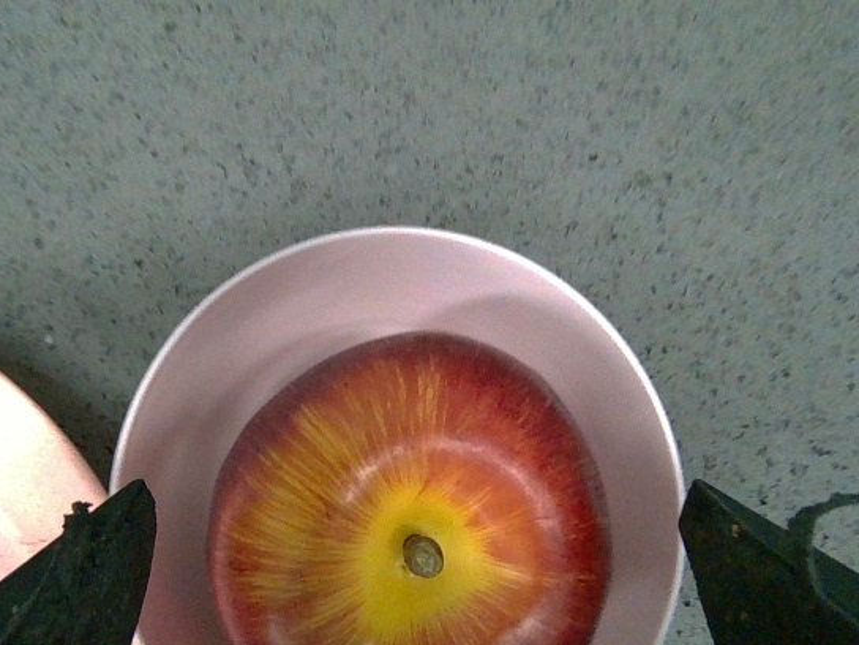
- the apple separation from fingertips: 0.6 centimetres
- L/R offset to the bowl at column 338, row 291: 1.3 centimetres to the left
- the bowl at column 338, row 291 offset above or below gripper aim (wrist camera): 1.2 centimetres up
